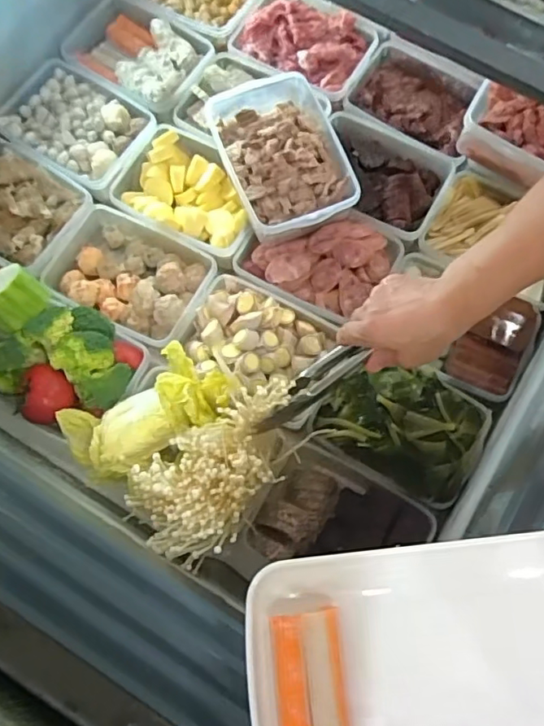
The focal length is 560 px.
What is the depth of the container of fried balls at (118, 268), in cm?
67.1
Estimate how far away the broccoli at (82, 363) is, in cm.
60.4
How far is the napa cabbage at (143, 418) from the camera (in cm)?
57.0
